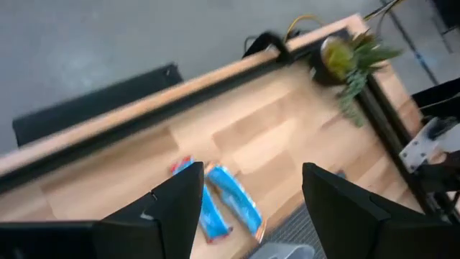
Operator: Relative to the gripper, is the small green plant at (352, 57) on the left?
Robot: no
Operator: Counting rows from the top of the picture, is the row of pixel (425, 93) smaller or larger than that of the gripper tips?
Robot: smaller
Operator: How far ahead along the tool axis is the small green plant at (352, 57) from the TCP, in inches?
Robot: 13.9 inches
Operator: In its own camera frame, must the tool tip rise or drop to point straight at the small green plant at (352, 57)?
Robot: up
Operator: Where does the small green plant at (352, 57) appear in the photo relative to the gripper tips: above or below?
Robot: above
